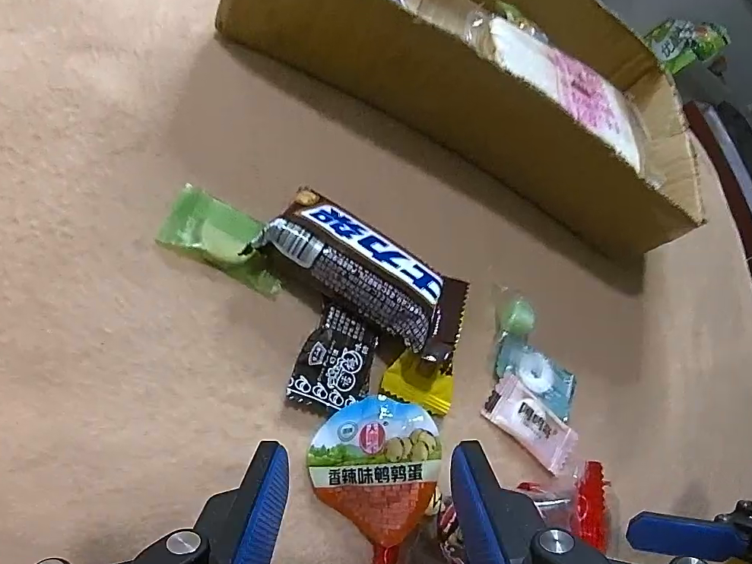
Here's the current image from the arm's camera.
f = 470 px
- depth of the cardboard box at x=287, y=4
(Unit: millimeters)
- 146 millimeters.
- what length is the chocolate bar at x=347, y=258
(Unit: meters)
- 0.072 meters.
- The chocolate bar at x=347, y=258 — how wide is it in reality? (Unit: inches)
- 1.1 inches.
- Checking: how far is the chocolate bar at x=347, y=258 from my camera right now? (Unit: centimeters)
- 14.4 centimeters.
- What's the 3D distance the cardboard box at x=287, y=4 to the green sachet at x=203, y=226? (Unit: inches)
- 3.7 inches.
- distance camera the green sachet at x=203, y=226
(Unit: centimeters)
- 14.8 centimeters.
